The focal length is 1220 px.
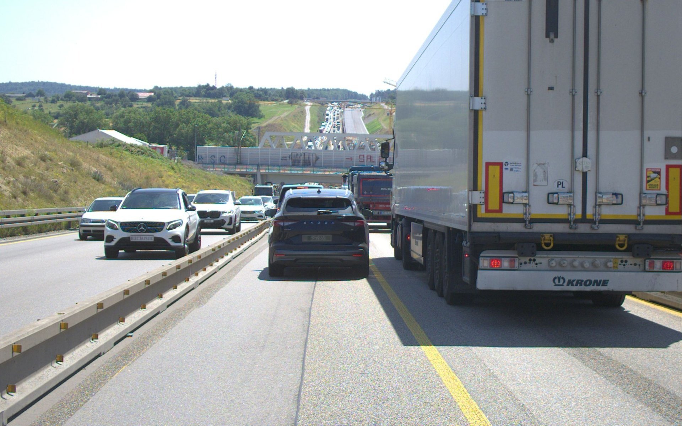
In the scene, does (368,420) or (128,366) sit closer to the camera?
(368,420)

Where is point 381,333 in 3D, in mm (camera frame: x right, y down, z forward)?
(471, 1350, 13295)

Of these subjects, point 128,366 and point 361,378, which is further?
point 128,366

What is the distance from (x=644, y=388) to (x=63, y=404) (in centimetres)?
451

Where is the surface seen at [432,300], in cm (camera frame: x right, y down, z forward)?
(134, 130, 1730)

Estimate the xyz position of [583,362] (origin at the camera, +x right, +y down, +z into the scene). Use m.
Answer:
(2.24, 1.40, 11.14)

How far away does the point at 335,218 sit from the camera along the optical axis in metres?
20.8

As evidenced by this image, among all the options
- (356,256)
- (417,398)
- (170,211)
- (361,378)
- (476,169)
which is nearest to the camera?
(417,398)

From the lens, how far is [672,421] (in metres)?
8.35

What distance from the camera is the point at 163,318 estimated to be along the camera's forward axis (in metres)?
14.6

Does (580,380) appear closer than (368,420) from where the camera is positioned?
No

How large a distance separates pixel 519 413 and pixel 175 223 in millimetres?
20582

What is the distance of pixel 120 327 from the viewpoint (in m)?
12.1

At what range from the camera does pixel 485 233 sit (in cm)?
1308

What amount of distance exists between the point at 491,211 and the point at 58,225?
34755 millimetres

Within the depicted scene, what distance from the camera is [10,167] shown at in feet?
212

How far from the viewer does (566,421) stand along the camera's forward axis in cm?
827

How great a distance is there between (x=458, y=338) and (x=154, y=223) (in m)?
16.5

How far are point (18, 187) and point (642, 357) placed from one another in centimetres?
5229

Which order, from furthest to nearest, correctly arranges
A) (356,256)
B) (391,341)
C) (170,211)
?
(170,211), (356,256), (391,341)

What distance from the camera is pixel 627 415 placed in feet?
27.8

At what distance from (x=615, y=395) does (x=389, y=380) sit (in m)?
1.79

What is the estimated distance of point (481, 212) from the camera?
43.6 feet
